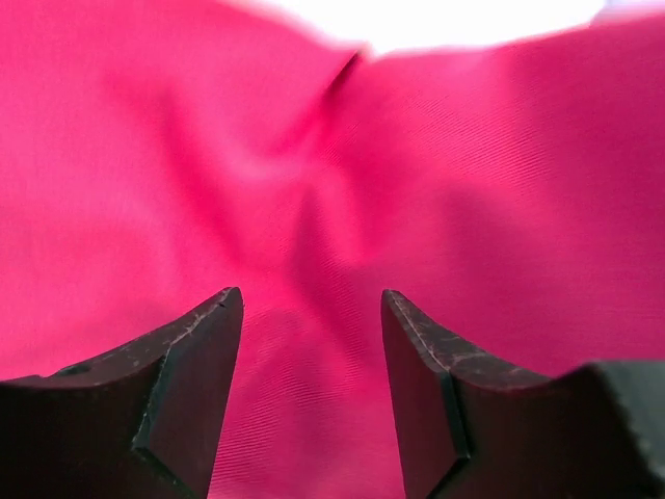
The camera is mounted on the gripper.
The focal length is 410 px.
### Q: distance between the spot at (550, 257) and the spot at (529, 375) in m? No need to be exact. Digits only.
0.12

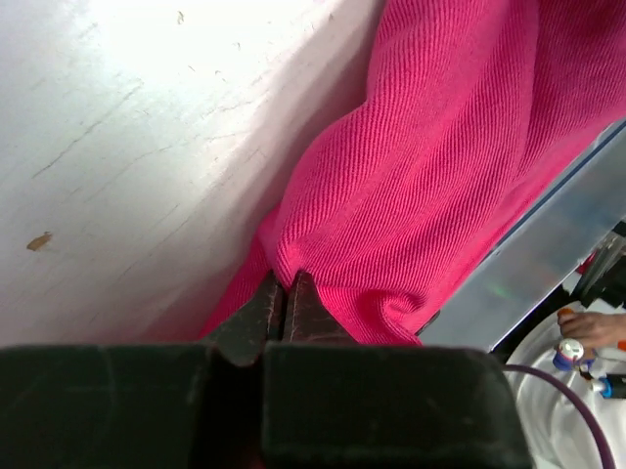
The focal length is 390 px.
### Q: distance between the spot at (382, 401) and the spot at (271, 152) in m? No need to be exact. Digits only.
0.11

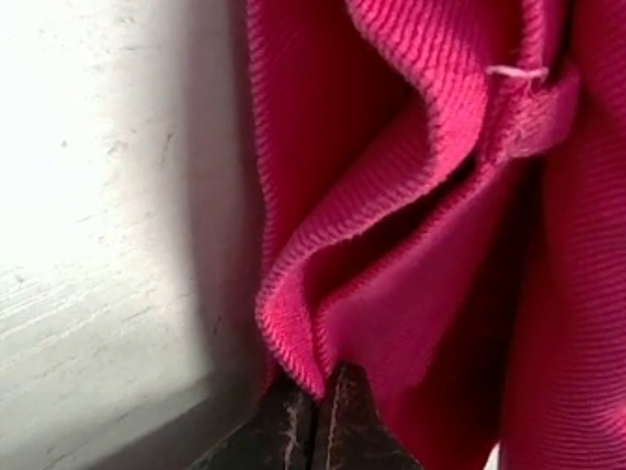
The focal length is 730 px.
### Q: distance between the spot at (8, 422) and the spot at (120, 345) in m? No need to be exact. Digits only.
0.02

